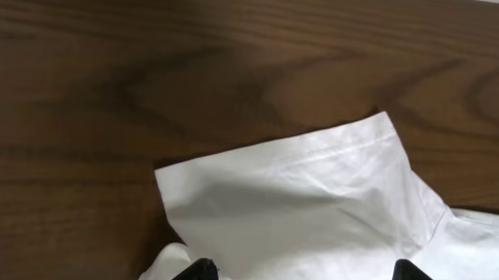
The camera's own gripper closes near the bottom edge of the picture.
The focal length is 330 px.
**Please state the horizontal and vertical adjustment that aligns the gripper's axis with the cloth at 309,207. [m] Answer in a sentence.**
The in-plane displacement from the gripper axis to the cloth at 309,207 amounts to 0.008 meters to the right and 0.063 meters down.

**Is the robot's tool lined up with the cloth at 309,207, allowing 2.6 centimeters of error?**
no

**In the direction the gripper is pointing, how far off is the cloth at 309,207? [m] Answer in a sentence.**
Along the tool axis, the cloth at 309,207 sits beyond the tool tip by 0.126 meters.

